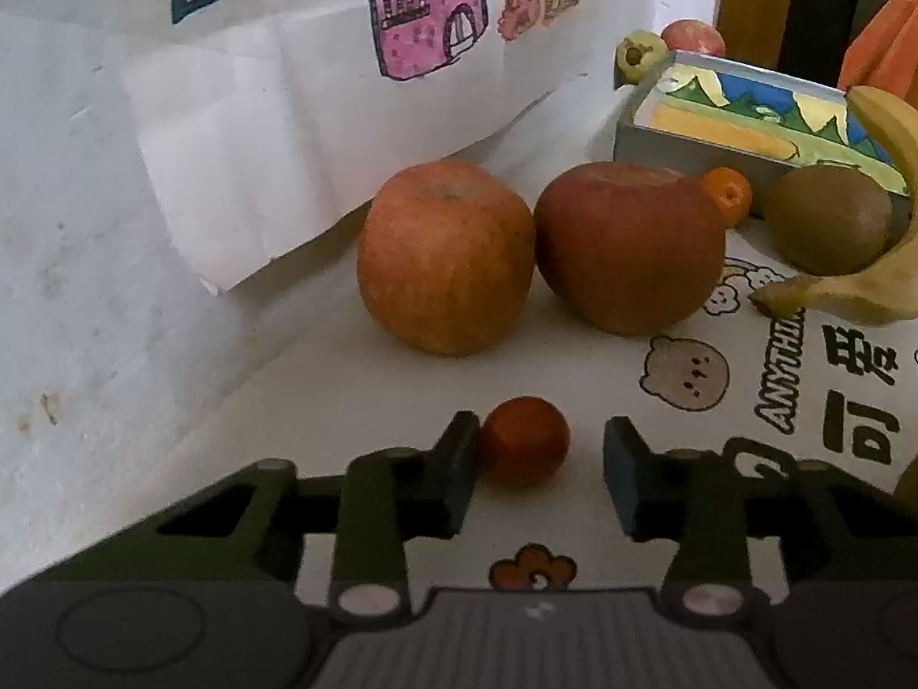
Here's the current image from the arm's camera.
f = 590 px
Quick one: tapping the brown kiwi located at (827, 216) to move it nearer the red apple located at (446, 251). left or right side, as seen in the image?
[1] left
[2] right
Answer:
[2] right
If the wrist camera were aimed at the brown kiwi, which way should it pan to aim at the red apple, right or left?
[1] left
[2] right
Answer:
[1] left
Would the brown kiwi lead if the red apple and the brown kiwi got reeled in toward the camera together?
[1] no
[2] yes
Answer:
[1] no
